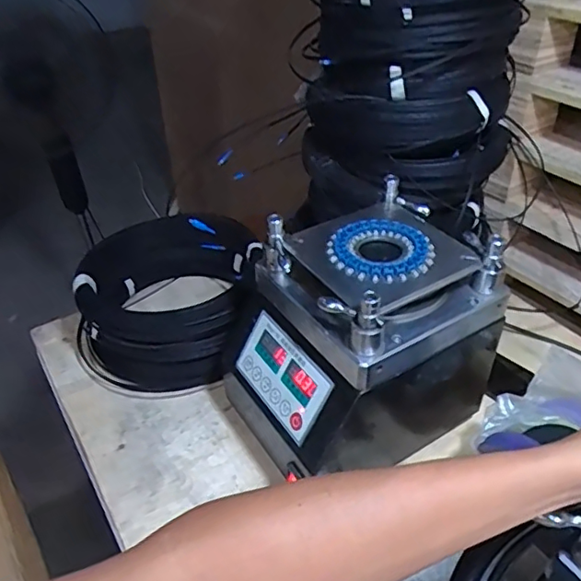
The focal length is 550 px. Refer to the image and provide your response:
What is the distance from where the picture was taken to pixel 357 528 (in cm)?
28.9

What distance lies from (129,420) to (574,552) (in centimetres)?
59.7

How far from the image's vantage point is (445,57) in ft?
2.543

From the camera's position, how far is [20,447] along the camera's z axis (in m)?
1.615

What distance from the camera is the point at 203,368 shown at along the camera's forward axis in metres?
0.828

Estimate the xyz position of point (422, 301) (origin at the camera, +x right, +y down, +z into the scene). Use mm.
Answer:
(143, 12, 596)

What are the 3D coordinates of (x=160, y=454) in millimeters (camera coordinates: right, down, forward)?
(-176, 222, 745)

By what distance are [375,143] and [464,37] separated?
188 mm

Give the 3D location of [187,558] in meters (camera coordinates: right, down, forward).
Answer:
(-0.050, 0.130, 0.266)

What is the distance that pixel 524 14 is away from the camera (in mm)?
841

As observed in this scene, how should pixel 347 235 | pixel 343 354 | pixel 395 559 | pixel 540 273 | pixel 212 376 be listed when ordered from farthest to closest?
pixel 540 273
pixel 212 376
pixel 347 235
pixel 343 354
pixel 395 559

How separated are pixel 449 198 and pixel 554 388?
0.361 metres

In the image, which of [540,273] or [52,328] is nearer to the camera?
[52,328]

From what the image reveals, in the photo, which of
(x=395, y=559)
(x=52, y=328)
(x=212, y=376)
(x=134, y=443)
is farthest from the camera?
(x=52, y=328)

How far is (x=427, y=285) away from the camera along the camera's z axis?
23.18 inches

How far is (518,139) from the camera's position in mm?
996

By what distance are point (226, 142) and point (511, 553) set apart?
1.230 m

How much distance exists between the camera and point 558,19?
0.921m

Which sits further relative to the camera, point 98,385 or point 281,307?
point 98,385

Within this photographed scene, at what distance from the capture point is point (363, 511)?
0.294 meters

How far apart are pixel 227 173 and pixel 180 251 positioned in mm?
657

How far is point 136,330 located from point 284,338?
0.780 ft

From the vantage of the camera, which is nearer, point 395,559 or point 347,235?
point 395,559
